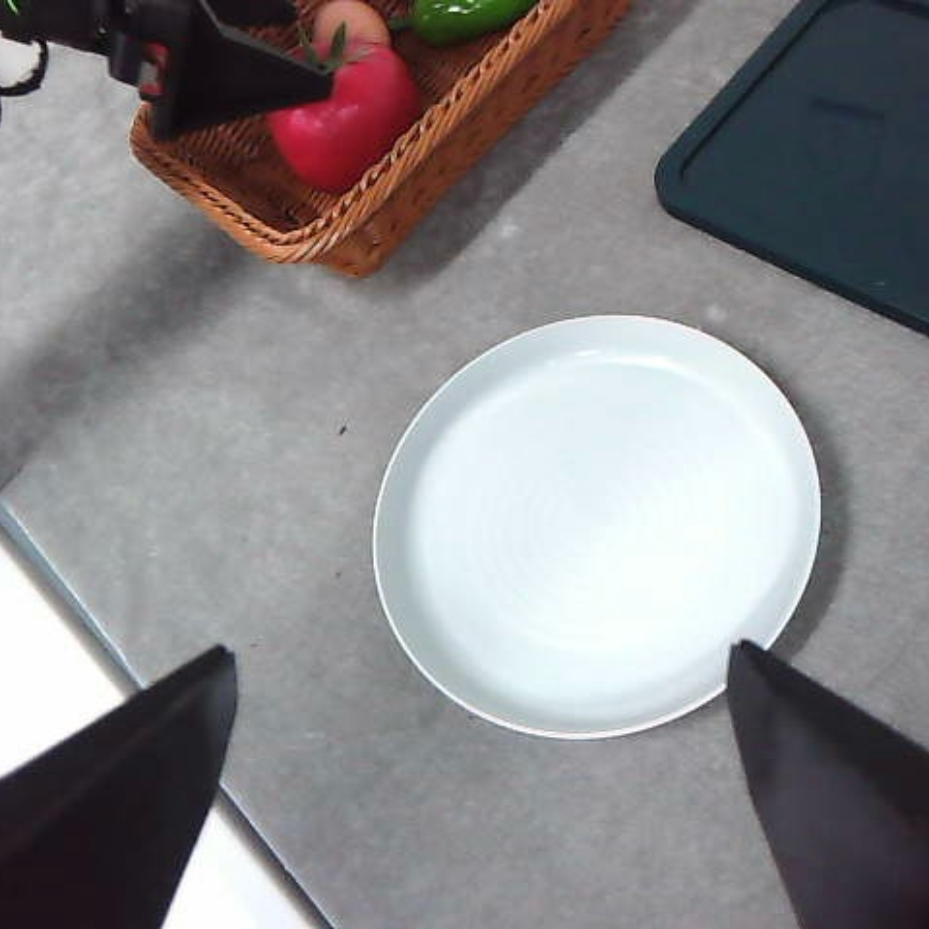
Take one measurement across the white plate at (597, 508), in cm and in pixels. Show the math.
Real size ≈ 18.4 cm
Edges: (435, 685), (754, 366)
Size in pixels = √((754 - 435)² + (685 - 366)²) = 451 px
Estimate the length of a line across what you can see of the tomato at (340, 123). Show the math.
Real size ≈ 7.9 cm
Edges: (290, 167), (405, 67)
Size in pixels = √((405 - 290)² + (167 - 67)²) = 152 px
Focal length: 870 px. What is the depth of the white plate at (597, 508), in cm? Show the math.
Depth = focal length × real size / size in pixels = 870 × 18.4 / 451 = 35.5 cm
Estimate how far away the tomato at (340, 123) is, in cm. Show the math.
Depth = focal length × real size / size in pixels = 870 × 7.9 / 152 = 45.2 cm
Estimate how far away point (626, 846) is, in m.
0.315
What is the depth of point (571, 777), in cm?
33.2
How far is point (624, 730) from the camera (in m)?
0.317
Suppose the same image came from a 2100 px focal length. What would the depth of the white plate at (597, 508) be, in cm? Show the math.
Depth = focal length × real size / size in pixels = 2100 × 18.4 / 451 = 85.7 cm
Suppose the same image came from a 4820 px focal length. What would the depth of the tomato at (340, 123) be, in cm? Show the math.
Depth = focal length × real size / size in pixels = 4820 × 7.9 / 152 = 250.5 cm
